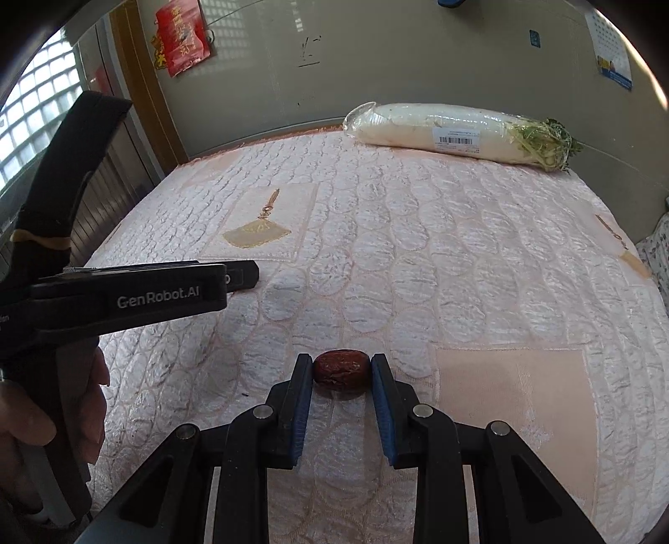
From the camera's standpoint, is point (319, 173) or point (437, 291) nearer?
point (437, 291)

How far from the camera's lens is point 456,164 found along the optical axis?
0.257 meters

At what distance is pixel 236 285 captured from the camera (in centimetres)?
15.0

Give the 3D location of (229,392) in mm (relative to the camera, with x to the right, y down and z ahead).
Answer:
(-61, 55, 132)

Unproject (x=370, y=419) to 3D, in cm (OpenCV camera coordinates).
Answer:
(1.7, 5.8, 11.2)

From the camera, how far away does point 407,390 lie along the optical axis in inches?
3.59

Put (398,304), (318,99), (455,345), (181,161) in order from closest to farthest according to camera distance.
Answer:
(455,345) < (398,304) < (318,99) < (181,161)

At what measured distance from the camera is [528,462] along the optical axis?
0.150ft

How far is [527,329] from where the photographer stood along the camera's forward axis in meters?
0.120

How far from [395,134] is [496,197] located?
0.156m

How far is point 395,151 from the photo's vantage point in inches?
11.85

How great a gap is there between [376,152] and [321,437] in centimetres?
33.0

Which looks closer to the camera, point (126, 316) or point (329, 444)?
point (126, 316)

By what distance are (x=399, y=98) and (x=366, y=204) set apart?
18.28 inches

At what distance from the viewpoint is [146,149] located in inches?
20.24

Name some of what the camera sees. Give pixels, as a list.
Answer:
- red hanging (181, 35)

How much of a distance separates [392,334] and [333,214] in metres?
0.131

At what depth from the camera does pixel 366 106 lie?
0.936 ft
